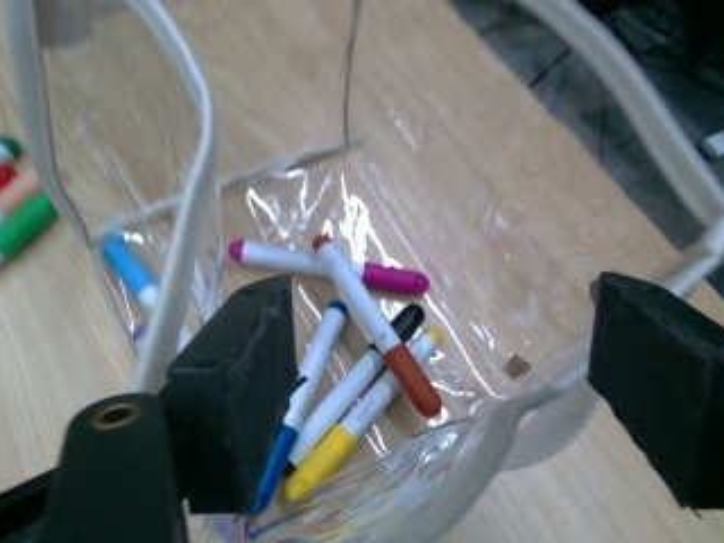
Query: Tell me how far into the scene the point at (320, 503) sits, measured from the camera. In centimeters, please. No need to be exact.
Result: Roughly 28cm.
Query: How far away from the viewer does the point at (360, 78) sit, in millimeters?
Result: About 434mm.
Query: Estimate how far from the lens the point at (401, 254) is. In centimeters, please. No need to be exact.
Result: Close to 36cm.
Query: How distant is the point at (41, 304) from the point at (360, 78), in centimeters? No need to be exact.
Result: Roughly 30cm.
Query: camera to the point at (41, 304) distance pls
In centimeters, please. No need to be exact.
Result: It's about 31cm away.
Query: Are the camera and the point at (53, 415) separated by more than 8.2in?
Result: Yes
